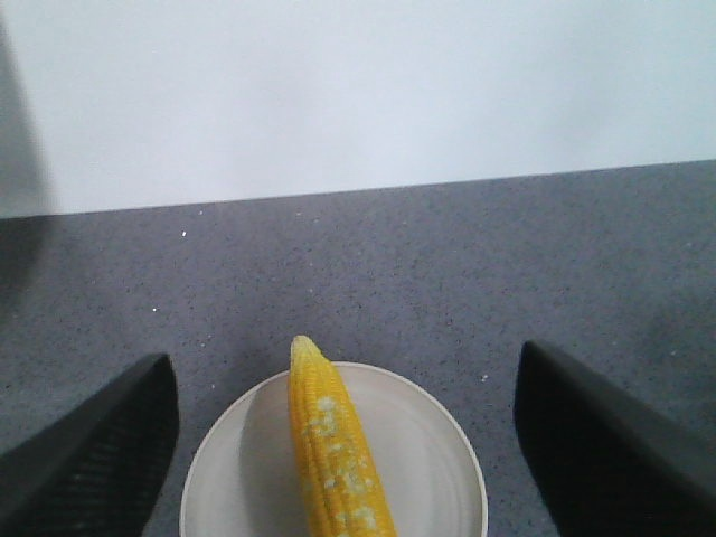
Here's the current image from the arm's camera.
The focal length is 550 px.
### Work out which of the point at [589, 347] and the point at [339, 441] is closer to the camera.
point at [339, 441]

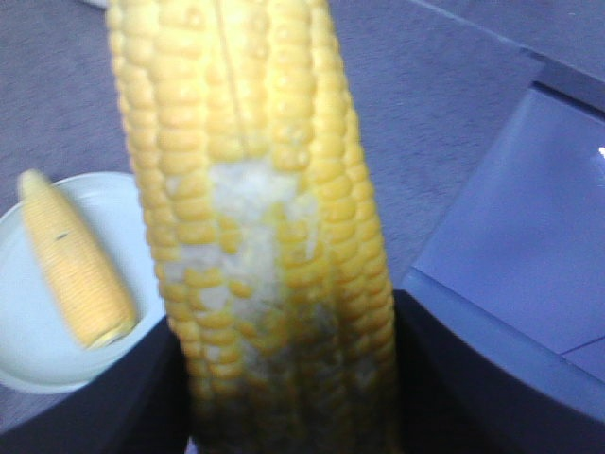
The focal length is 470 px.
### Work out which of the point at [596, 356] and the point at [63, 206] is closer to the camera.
point at [63, 206]

